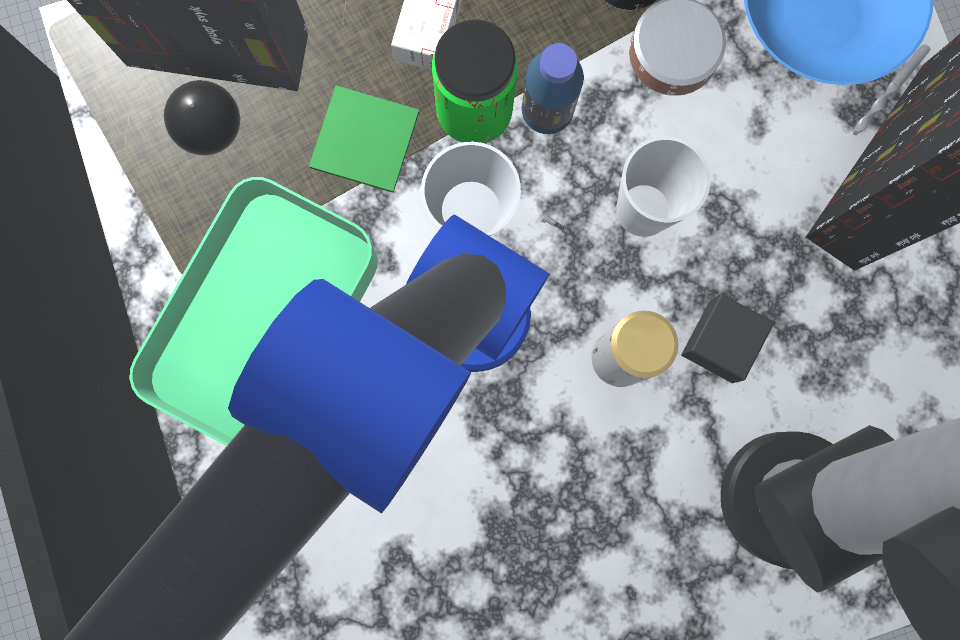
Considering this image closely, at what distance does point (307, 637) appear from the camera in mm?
866

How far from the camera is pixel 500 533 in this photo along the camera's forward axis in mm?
879

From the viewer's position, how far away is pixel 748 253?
0.913 metres

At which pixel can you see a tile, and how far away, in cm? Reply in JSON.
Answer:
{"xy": [364, 139], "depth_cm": 91.4}

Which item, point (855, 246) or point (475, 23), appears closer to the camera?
point (475, 23)

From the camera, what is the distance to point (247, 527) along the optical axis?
436 millimetres

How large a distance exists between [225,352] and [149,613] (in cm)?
46.5

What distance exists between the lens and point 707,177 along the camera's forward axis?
811 mm

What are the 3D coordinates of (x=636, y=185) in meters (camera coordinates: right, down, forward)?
(0.146, -0.125, 0.913)

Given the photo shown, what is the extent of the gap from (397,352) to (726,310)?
0.498 metres

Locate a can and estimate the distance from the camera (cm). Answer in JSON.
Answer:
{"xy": [635, 349], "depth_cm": 76.6}

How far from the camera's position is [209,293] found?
898 mm

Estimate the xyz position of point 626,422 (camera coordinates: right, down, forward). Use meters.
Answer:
(0.133, 0.093, 0.893)

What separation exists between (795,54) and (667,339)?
0.347 meters

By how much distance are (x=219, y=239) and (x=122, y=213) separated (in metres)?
0.105

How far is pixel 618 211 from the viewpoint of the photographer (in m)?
0.894

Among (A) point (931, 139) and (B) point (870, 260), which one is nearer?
(A) point (931, 139)

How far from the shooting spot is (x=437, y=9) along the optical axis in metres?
0.899

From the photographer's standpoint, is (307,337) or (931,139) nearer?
(307,337)
